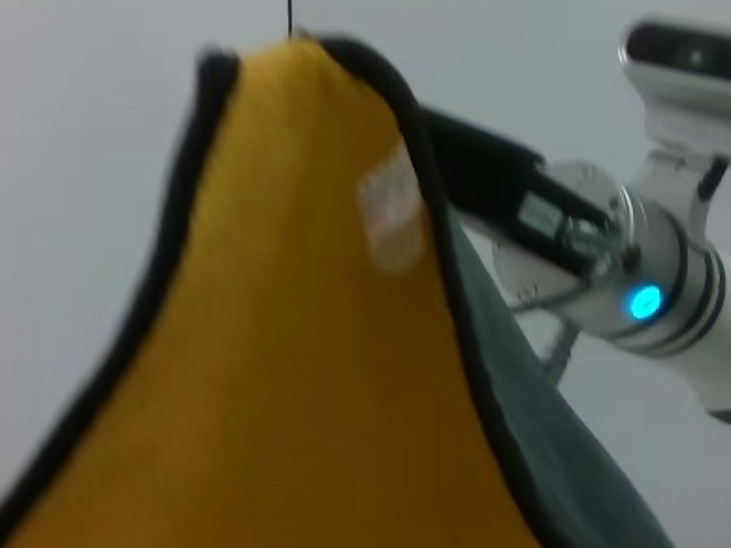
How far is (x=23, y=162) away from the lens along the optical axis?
0.634 m

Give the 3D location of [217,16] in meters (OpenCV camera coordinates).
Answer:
(-0.107, -0.187, 0.837)

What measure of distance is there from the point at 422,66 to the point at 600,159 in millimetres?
166

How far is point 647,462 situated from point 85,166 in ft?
1.633

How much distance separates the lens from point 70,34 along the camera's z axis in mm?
674

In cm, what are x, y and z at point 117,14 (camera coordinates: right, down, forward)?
(-15.3, -16.1, 72.0)

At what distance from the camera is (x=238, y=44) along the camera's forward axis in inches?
34.11

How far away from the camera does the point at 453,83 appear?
95.6cm

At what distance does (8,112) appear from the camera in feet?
2.049

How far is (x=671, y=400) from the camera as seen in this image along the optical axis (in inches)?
35.79

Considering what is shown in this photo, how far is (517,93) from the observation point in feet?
3.103

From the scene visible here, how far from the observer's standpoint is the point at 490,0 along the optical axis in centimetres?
94.8

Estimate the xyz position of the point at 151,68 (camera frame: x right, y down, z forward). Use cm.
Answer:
(-13.9, -13.4, 75.5)

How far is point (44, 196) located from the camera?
65.2 centimetres
